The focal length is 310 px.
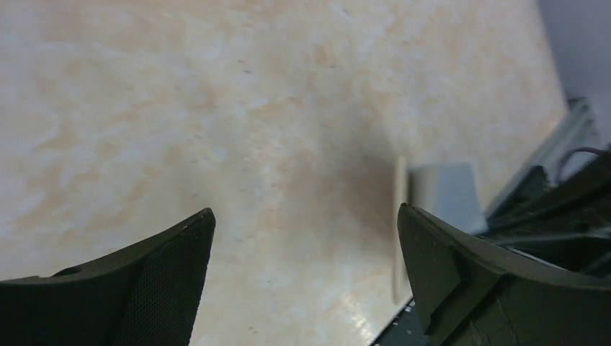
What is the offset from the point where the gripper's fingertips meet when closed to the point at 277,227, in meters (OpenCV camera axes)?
(-0.029, 0.028, 0.121)

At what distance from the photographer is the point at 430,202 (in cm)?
23.0

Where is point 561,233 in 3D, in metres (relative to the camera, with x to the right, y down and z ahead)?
(0.167, 0.040, 0.204)

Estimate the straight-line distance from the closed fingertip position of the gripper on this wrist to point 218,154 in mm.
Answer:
126

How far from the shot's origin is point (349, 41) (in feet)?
1.022

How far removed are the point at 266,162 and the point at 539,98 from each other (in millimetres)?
478

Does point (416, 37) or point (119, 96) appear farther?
point (416, 37)

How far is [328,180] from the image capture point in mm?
296

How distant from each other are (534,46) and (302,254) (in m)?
0.501

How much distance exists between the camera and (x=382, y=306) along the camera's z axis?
1.077 ft

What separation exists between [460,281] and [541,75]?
1.842ft

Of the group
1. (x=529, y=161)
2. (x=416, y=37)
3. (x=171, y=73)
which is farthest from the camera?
(x=529, y=161)

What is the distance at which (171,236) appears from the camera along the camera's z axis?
0.100 meters

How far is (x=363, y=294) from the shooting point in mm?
316

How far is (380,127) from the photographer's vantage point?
0.329 meters

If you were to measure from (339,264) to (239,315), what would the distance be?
10.3cm

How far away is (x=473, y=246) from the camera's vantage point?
100 mm

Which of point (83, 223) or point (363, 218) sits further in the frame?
point (363, 218)

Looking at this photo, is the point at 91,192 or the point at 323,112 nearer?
the point at 91,192

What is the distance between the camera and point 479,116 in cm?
41.5

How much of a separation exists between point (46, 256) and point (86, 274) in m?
0.176

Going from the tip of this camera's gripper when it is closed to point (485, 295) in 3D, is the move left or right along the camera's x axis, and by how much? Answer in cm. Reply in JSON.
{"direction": "right", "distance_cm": 4.3}

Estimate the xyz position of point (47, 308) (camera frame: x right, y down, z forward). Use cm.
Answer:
(-4.5, 2.3, 5.2)

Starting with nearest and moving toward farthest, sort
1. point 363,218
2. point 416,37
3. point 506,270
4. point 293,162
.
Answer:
point 506,270
point 293,162
point 363,218
point 416,37

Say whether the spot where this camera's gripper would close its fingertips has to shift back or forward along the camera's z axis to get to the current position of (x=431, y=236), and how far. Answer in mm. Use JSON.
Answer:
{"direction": "back", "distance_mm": 39}

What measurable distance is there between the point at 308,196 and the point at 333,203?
0.029 metres

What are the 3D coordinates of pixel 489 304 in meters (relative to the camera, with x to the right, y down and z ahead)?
(0.043, 0.032, 0.074)
